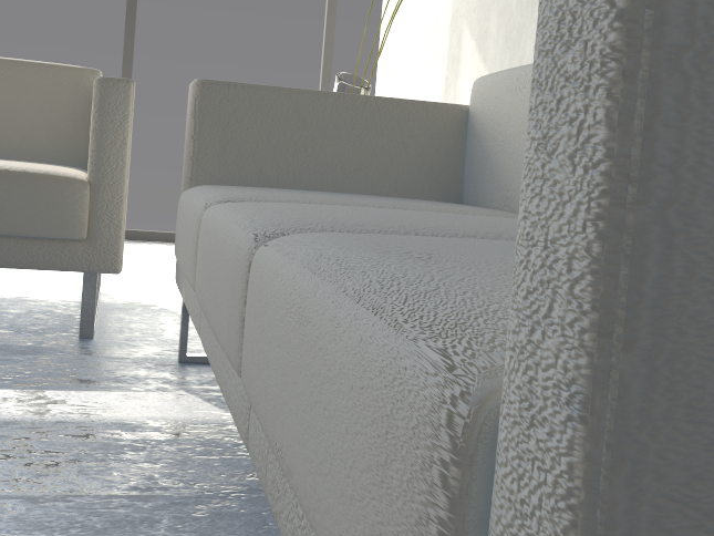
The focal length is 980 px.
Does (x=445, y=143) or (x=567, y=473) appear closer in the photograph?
(x=567, y=473)

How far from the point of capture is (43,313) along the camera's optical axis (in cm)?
250

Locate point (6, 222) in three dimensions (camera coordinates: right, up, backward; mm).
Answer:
(-762, 100, -2125)

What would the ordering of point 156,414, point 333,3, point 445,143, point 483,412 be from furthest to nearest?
point 333,3 > point 445,143 > point 156,414 > point 483,412

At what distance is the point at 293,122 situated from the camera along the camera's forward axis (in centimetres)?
204

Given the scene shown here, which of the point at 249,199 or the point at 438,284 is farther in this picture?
the point at 249,199

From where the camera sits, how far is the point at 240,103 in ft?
6.60

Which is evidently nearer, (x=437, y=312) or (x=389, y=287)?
(x=437, y=312)

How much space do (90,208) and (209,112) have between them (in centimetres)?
40

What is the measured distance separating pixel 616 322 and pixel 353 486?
0.72 feet

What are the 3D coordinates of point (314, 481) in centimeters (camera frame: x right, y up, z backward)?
(-2, -12, -55)

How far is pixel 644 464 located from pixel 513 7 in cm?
237

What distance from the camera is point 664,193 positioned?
0.27 m

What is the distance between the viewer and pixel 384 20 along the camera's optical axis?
3769 mm

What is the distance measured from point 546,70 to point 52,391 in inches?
61.5

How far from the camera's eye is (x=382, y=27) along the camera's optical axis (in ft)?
12.5

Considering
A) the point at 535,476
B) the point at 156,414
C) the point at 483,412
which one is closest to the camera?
the point at 535,476

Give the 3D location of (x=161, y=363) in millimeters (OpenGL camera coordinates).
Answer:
(-403, -196, -2029)

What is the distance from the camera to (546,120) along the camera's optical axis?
1.02ft

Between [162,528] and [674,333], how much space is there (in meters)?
0.97

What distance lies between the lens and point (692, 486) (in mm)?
284

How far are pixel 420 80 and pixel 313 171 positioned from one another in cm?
132

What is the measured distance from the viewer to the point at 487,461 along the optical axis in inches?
14.2
